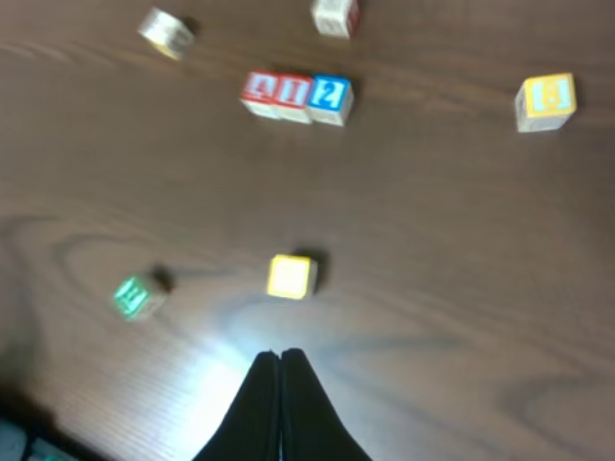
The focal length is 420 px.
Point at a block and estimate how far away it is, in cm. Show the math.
Position in the image: (543, 101)
Endpoints: (542, 78), (548, 130)
Span in the image = √((548 − 542)² + (130 − 78)²) = 52 px
True span ≈ 3.9 cm
Distance from the camera = focal length × true span / span in the image = 420 × 3.9 / 52 = 31.5 cm
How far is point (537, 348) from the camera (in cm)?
29.6
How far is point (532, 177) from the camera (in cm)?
31.7
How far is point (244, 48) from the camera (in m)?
0.42
